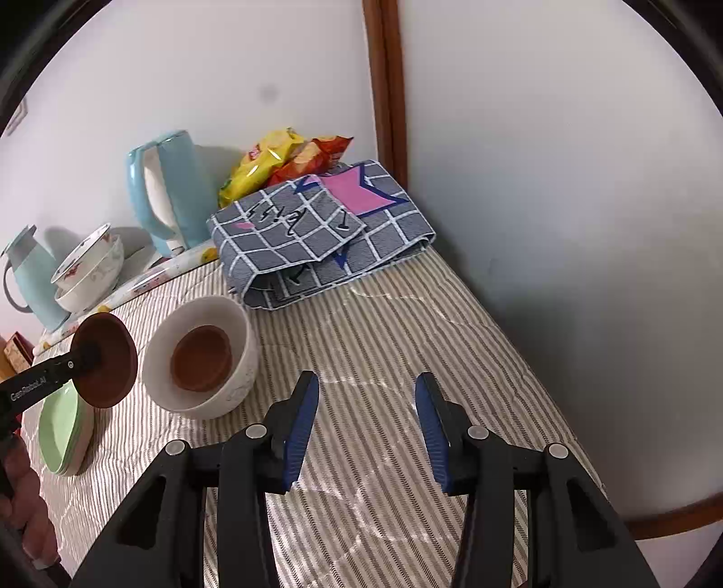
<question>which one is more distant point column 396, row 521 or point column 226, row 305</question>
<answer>point column 226, row 305</answer>
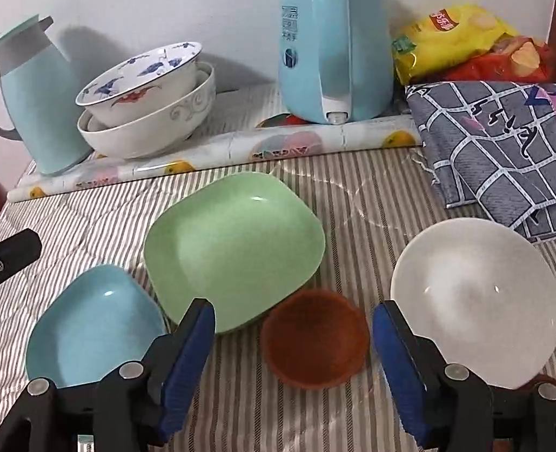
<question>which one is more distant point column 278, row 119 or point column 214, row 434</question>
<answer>point column 278, row 119</answer>
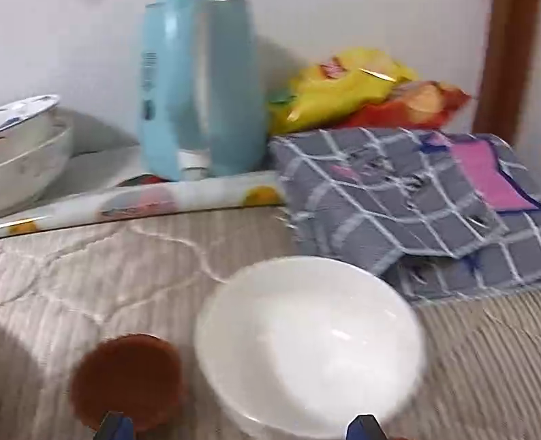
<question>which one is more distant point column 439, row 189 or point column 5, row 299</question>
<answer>point column 439, row 189</answer>
